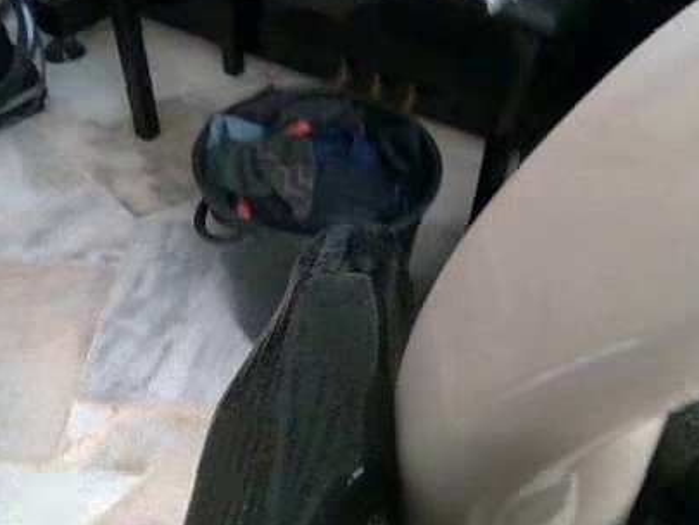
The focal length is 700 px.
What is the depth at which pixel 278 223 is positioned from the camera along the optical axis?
0.770 meters

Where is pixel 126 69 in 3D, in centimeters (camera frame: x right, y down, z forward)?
(-37.7, -33.0, 116.6)

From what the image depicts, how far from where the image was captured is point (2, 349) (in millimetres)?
948

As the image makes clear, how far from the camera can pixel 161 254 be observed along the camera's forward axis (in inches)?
42.43

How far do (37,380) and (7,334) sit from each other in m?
0.092

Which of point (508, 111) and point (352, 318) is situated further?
point (508, 111)

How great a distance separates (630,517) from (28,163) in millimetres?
1273

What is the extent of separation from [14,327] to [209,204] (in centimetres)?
38.5

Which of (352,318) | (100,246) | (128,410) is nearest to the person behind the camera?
(352,318)

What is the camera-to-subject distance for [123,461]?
0.861 m

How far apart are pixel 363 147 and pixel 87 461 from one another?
1.665 ft

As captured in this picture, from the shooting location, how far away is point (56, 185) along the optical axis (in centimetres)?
115.6

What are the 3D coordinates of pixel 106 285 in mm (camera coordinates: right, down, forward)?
(-355, 31, 1030)

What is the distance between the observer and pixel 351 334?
6.5 cm

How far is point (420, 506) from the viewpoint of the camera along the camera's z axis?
64 millimetres

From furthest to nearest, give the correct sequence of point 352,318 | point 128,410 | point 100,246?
point 100,246 > point 128,410 > point 352,318

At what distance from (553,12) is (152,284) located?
66.8 centimetres

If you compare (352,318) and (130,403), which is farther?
(130,403)

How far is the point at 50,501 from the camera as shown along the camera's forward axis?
0.828 meters

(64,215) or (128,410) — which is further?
(64,215)

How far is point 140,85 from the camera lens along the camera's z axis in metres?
1.183

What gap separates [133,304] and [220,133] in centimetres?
31.5

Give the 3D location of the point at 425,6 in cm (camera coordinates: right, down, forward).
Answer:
(8.5, -28.3, 74.2)
